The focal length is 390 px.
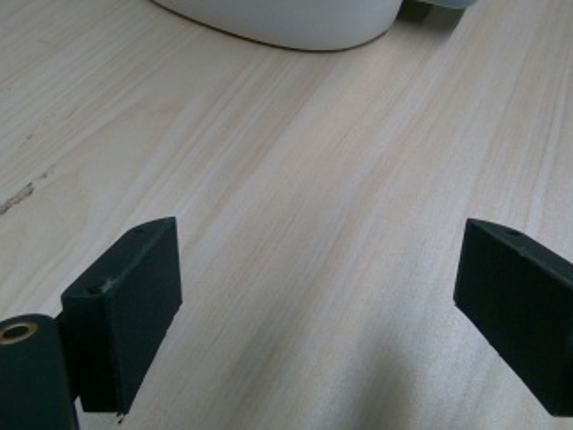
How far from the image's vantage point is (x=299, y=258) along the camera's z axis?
14.2cm

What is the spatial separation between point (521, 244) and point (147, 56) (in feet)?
0.625

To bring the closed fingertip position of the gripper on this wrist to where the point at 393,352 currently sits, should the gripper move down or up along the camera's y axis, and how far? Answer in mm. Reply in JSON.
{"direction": "down", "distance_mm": 38}

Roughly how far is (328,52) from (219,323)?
0.480 ft

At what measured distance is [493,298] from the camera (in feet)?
0.280

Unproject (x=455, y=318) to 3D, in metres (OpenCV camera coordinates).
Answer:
(0.057, 0.035, 0.131)

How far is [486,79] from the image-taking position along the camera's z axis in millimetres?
190

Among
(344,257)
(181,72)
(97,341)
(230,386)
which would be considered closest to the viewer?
(97,341)

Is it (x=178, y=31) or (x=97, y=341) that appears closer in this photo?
(x=97, y=341)

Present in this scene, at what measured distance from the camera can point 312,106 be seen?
18.1cm

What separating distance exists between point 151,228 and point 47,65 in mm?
162

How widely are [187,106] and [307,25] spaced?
0.069 metres

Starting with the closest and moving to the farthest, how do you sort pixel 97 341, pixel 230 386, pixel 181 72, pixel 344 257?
1. pixel 97 341
2. pixel 230 386
3. pixel 344 257
4. pixel 181 72

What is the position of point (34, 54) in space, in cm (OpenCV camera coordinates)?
(-13.2, -8.4, 20.0)

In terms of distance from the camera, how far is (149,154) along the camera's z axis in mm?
166

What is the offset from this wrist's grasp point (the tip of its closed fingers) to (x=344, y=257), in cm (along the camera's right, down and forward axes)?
(1.2, 0.9, 3.0)

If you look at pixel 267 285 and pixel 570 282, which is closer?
pixel 570 282

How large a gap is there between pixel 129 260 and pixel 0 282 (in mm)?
98

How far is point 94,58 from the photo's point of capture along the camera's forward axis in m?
0.198

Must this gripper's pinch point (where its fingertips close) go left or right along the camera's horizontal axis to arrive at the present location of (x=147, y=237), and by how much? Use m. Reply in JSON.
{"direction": "left", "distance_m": 0.040}

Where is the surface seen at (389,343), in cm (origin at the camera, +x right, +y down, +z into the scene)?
(3.4, 4.2, 12.7)

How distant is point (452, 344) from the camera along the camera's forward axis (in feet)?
0.414

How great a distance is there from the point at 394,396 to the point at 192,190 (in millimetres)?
104

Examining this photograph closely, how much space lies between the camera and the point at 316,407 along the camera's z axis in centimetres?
11.7

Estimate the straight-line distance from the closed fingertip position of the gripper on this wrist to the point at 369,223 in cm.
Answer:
4.3

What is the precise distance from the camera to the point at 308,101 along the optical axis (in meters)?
0.183

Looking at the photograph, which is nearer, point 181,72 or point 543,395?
point 543,395
